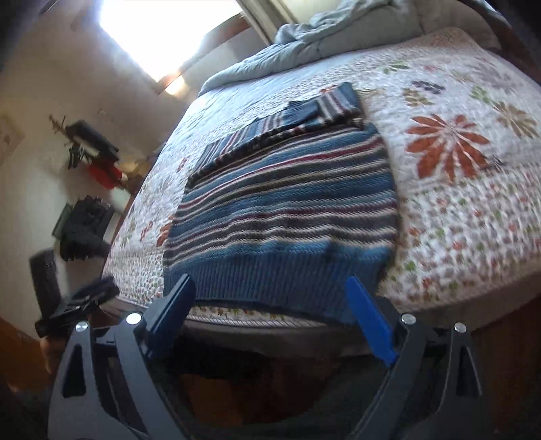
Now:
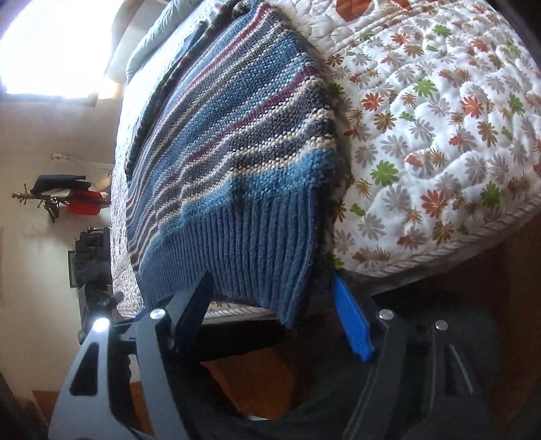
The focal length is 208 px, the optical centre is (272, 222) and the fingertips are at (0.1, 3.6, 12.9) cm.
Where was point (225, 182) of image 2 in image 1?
[318, 240]
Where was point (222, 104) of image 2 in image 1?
[330, 191]
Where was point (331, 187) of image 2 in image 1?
[386, 264]
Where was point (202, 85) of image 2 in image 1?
[315, 166]
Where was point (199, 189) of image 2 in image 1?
[290, 235]
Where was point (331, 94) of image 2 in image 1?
[398, 221]
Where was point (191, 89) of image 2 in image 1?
[304, 162]
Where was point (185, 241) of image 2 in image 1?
[262, 266]
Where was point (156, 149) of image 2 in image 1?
[251, 185]
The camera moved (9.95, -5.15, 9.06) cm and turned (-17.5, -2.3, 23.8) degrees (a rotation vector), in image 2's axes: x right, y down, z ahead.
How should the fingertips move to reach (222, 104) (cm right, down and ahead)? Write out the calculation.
Match in image 1: (330, 191)
Lens distortion: too large to triangulate
Depth by eye ≈ 17.0 cm
Right of the camera ≈ -4.6 cm
Down from the camera ≈ -11.1 cm
From the fingertips = (right, down, depth) - fingertips = (-4.6, -11.1, 17.0) - (0.1, 3.6, 12.9) = (-4.7, -14.7, 4.1) cm
Between the fingers? no
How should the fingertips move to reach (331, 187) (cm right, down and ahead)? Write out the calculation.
Match in image 1: (386, 264)
Lens distortion: too large to triangulate
Depth by eye ≈ 11.2 cm
Right of the camera ≈ 3.3 cm
Down from the camera ≈ -2.0 cm
From the fingertips = (right, down, depth) - fingertips = (3.3, -2.0, 11.2) - (0.1, 3.6, 12.9) = (3.2, -5.6, -1.7) cm
Between the fingers? no
